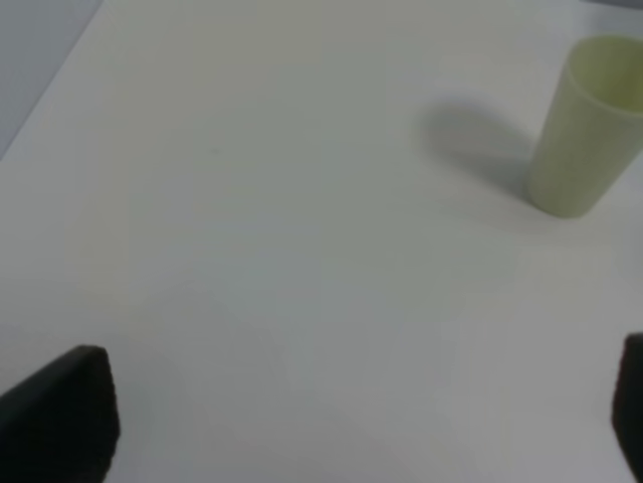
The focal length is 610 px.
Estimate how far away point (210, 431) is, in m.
0.342
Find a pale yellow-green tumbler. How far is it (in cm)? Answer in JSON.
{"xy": [588, 125], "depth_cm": 37.6}
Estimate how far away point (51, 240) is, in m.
0.426
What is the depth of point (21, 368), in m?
0.362
